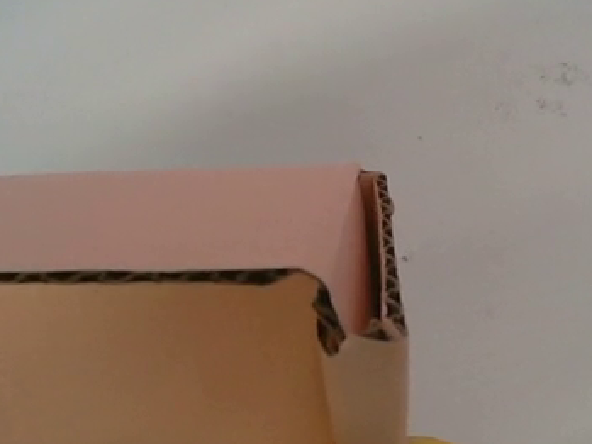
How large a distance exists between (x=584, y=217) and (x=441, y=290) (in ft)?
0.20

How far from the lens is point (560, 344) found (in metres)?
0.22

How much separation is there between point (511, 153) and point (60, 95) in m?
0.28

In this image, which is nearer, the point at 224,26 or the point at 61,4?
the point at 224,26

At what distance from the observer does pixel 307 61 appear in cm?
33.3

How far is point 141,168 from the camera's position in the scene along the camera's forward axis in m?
0.36

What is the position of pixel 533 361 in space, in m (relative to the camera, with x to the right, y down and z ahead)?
(0.084, 0.049, 0.226)

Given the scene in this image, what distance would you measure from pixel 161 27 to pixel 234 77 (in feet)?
0.24

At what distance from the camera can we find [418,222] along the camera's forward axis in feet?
0.88

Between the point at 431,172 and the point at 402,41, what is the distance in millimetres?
73

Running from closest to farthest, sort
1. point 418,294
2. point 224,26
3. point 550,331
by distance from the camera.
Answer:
point 550,331
point 418,294
point 224,26

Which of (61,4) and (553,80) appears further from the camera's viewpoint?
(61,4)

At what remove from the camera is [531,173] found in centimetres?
25.3

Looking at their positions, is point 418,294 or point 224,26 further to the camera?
point 224,26

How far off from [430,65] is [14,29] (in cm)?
30.6

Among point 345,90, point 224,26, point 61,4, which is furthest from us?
point 61,4

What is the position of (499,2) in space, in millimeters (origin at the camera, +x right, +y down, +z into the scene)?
(92, -100, 292)

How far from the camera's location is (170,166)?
34.8 cm

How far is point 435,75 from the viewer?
0.963 ft

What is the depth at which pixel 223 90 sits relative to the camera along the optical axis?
0.35 meters

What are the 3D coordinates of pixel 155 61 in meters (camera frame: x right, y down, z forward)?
(-0.079, -0.091, 0.387)

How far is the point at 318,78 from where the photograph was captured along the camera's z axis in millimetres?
325

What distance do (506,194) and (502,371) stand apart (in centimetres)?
7.0
